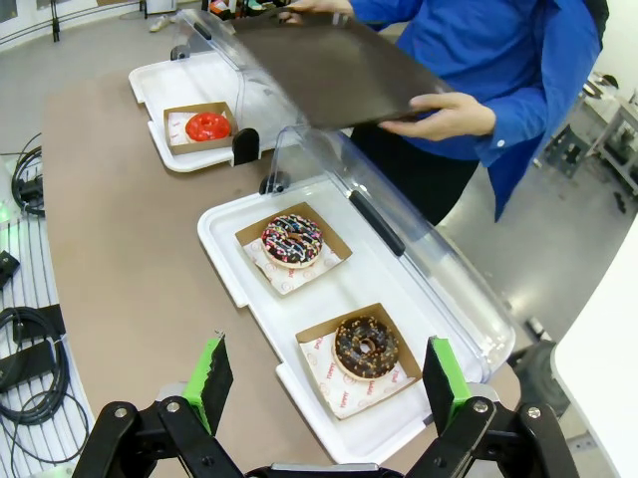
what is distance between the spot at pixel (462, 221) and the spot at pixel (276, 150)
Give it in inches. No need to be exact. 72 in
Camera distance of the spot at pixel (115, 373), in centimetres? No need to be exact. 41 cm
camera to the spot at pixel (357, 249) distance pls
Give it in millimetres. 610 mm
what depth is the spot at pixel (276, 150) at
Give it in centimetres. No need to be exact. 54 cm
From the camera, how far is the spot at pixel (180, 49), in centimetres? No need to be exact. 82 cm
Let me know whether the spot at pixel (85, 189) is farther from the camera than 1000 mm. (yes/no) No
